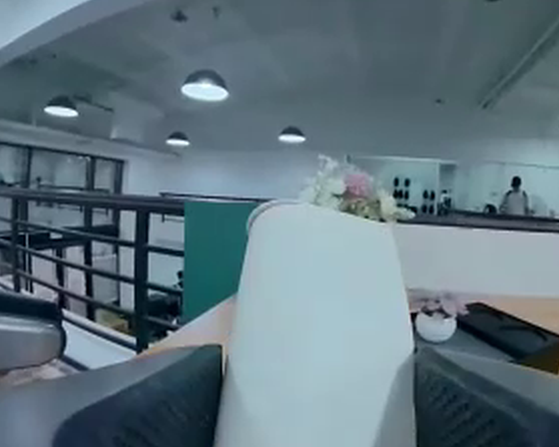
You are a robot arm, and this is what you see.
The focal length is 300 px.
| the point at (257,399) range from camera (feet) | 0.3 |
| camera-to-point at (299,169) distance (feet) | 18.4 |
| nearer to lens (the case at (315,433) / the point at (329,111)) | case at (315,433) |
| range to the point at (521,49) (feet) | 9.7 |
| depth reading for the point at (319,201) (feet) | 2.0 |
